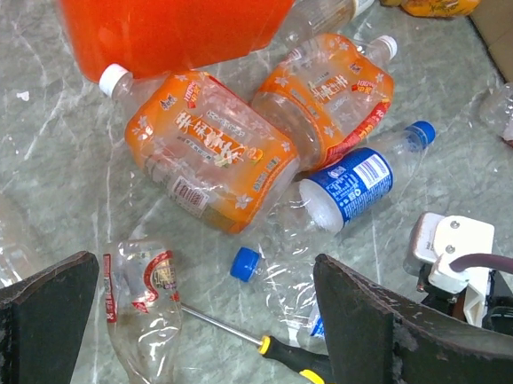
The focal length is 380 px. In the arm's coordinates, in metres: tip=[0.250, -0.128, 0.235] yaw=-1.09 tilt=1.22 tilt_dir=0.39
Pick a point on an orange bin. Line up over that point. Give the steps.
Orange bin: pixel (161, 35)
Going straight down, the gripper lands at: (164, 303)
Offset right in the picture ≈ -0.018 m
Offset up in the picture ≈ 0.244 m
Picture right, in the arm's axes = (cos(yaw), sin(yaw)) = (cos(-1.09), sin(-1.09)) = (0.462, -0.887)
Picture up, in the arm's axes = (-sin(yaw), cos(yaw)) = (0.887, 0.462)
Move = offset right · picture right + offset up · picture up = -0.018 · (0.462, -0.887) + 0.244 · (0.887, 0.462) = (0.208, 0.129) m
Target = tip + move = (0.250, -0.128) + (0.208, 0.129) = (0.458, 0.001) m
Distance to move = √(0.208² + 0.129²) = 0.245 m
Lined up before the move (within 0.02 m)? 0.245 ≥ 0.02, so no
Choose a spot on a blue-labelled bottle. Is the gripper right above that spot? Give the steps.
Blue-labelled bottle: pixel (321, 203)
Going straight down, the gripper lands at: (164, 303)
Offset right in the picture ≈ 0.149 m
Offset up in the picture ≈ 0.102 m
Picture right, in the arm's axes = (cos(yaw), sin(yaw)) = (cos(-1.09), sin(-1.09)) = (0.462, -0.887)
Picture up, in the arm's axes = (-sin(yaw), cos(yaw)) = (0.887, 0.462)
Move = offset right · picture right + offset up · picture up = 0.149 · (0.462, -0.887) + 0.102 · (0.887, 0.462) = (0.159, -0.085) m
Target = tip + move = (0.250, -0.128) + (0.159, -0.085) = (0.409, -0.213) m
Distance to move = √(0.159² + (-0.085)²) = 0.180 m
Lined up (within 0.02 m)? 0.180 ≥ 0.02, so no
